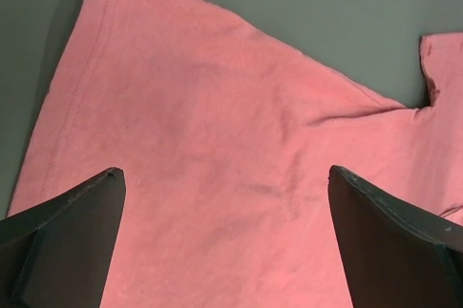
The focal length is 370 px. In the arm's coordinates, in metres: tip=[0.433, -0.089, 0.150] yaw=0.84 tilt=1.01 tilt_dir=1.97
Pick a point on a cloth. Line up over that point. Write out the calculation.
Cloth: pixel (224, 125)
Spot straight below the gripper: (124, 158)
Gap right in the picture ~ 0.082 m
Gap up in the picture ~ 0.022 m
Picture right, in the arm's axes = (cos(yaw), sin(yaw)) = (cos(0.84), sin(0.84)) = (0.667, 0.745)
Picture up, in the arm's axes = (-sin(yaw), cos(yaw)) = (-0.745, 0.667)
Move = gap right * picture right + gap up * picture up = 0.082 * (0.667, 0.745) + 0.022 * (-0.745, 0.667) = (0.038, 0.076) m
Target = tip + move = (0.433, -0.089) + (0.038, 0.076) = (0.471, -0.013) m
Length of the move = sqrt(0.038**2 + 0.076**2) = 0.085 m
Already lined up (within 0.02 m)? 0.085 >= 0.02, so no
